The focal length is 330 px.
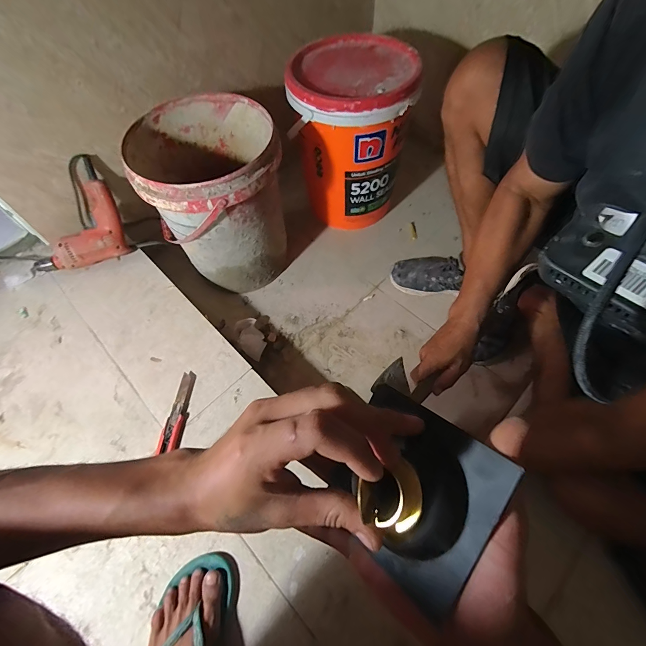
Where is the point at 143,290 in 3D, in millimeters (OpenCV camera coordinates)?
(-428, -77, 790)

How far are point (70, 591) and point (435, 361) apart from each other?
27.28 inches

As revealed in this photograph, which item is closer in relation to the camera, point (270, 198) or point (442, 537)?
point (442, 537)

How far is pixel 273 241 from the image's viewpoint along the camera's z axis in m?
0.837

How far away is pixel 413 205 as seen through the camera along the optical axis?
3.468ft

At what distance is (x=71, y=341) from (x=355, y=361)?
0.649 m

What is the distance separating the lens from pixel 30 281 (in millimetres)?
808

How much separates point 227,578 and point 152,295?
0.593 m

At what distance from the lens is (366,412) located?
184 millimetres

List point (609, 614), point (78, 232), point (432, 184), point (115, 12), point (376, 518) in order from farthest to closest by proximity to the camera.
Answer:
point (432, 184) → point (78, 232) → point (115, 12) → point (609, 614) → point (376, 518)

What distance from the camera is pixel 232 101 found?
2.446 ft

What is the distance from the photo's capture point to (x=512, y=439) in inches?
7.08

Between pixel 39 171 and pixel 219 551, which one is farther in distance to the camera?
pixel 39 171

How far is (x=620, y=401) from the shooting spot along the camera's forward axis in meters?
0.401

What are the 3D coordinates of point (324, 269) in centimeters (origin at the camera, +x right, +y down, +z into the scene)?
(0.3, -15.5, 95.3)

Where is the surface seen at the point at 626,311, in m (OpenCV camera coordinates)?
(0.152, -0.006, 0.166)

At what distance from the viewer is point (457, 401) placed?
0.748 meters

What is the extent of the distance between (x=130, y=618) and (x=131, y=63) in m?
1.045

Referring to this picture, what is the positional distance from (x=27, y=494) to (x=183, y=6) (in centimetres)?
95.8

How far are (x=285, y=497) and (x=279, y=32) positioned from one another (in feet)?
3.756

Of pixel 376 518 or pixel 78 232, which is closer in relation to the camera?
pixel 376 518

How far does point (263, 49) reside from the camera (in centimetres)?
90.0

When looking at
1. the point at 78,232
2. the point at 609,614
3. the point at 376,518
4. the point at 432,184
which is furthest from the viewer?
the point at 432,184
